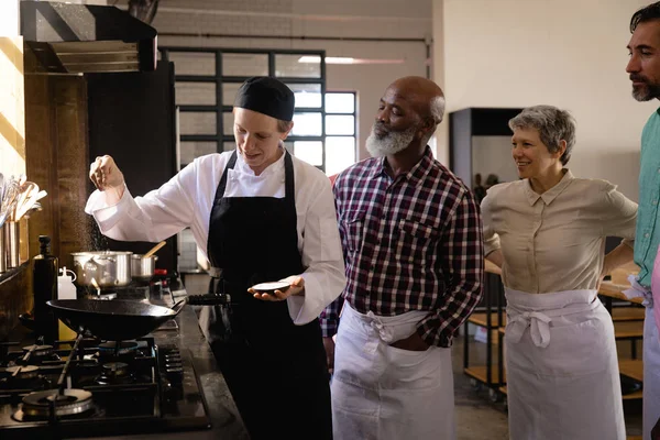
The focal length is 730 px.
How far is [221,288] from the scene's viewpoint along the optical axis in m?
2.22

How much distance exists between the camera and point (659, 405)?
2.33m

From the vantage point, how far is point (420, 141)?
256cm

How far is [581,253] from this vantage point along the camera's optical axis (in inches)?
109

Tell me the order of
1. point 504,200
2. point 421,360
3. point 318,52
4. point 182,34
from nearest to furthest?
point 421,360 → point 504,200 → point 318,52 → point 182,34

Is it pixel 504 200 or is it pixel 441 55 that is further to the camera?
pixel 441 55

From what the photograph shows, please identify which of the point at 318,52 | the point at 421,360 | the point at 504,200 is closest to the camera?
the point at 421,360

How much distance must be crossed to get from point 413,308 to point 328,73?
374 inches

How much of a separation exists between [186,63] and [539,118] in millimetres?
6127

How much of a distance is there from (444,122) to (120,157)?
12.7 feet

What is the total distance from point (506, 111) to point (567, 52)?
3.13 ft

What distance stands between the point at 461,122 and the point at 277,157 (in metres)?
4.80

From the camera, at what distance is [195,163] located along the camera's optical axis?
7.75ft

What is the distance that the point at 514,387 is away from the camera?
2836mm

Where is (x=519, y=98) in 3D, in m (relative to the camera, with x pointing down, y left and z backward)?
(-1.18, -1.85, -7.15)

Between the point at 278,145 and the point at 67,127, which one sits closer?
the point at 278,145

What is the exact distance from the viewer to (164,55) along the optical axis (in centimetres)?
554

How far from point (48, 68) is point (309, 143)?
3.47 metres

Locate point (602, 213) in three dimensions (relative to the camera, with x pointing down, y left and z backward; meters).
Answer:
(-0.02, -1.03, -2.78)

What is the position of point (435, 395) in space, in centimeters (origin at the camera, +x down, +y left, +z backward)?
(59, -35, -246)

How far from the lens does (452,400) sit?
8.36 ft

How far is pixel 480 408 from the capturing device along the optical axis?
480 centimetres

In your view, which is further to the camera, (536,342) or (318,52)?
(318,52)
